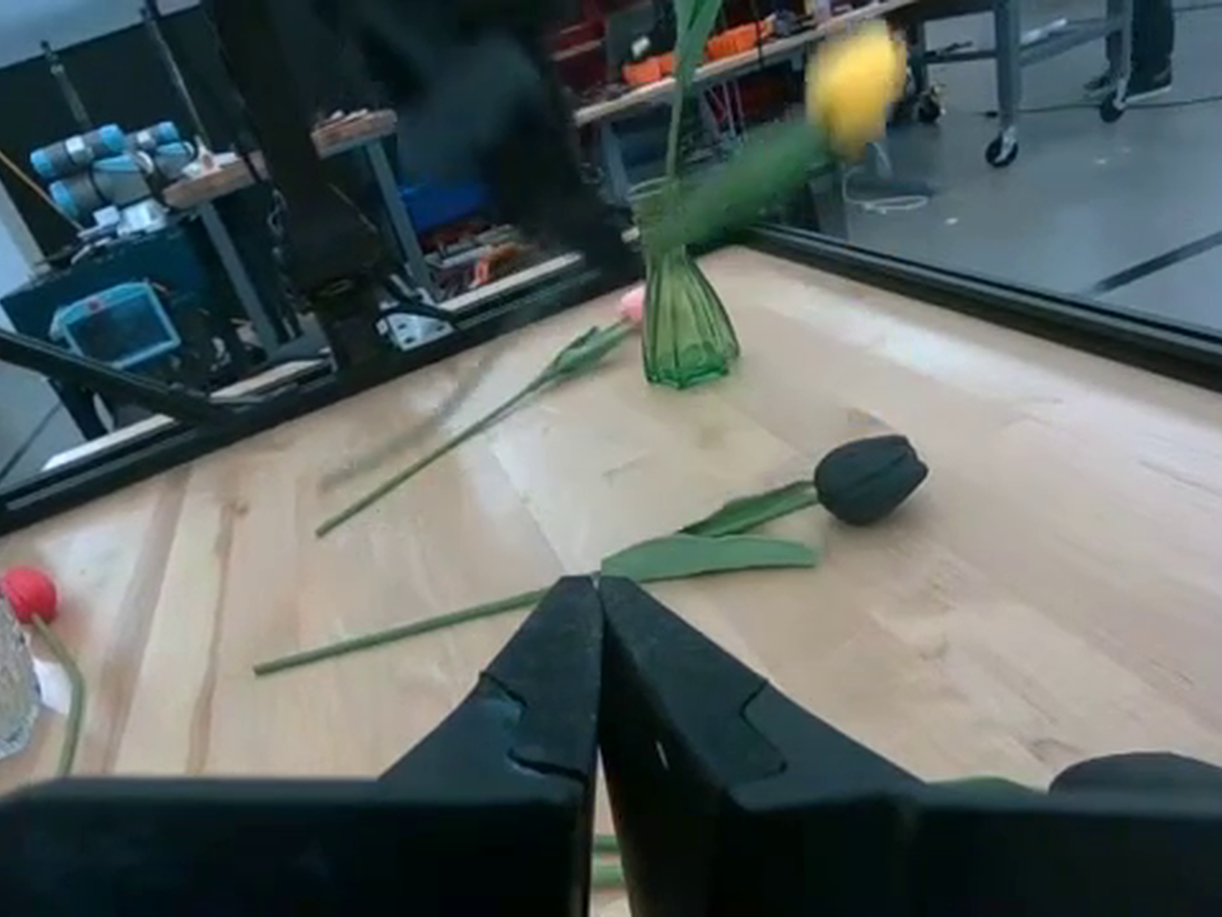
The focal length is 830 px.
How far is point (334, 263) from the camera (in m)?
0.68
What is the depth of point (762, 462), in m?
0.44
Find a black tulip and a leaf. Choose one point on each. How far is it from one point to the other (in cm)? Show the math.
Black tulip: pixel (871, 469), depth ≈ 35.3 cm
Leaf: pixel (681, 556), depth ≈ 38.2 cm
Difference across the image ≈ 8.7 cm
Depth difference = 38.2 - 35.3 = 2.9 cm
Distance = √(difference across the image² + depth difference²) = √(8.7² + 2.9²) = 9.2 cm
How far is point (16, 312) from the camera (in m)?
2.54
